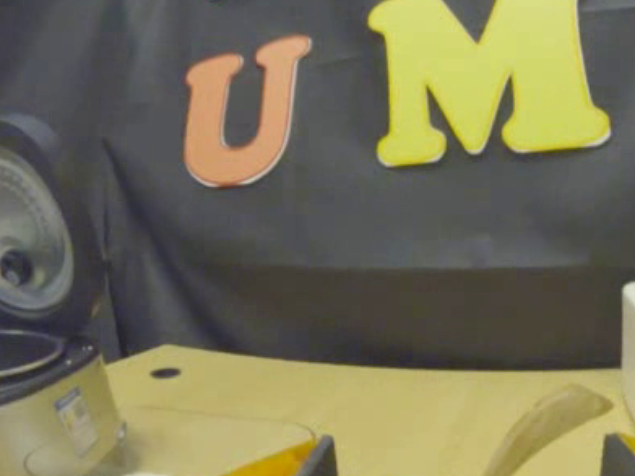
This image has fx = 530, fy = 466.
From where this photo was taken, how far away is the point at (559, 333)?
Options: 64.2 cm | 133.6 cm
64.2 cm
Guess how far the point at (164, 36) is from the lens.
Options: 25.8 cm | 117.7 cm | 55.1 cm | 251.2 cm
117.7 cm
How far is the point at (546, 215) from me, looking through this camera?
Options: 134.2 cm | 62.5 cm
62.5 cm
Less than 35 cm from the camera: is that where the point at (371, 327) is?
Options: Yes | No
No
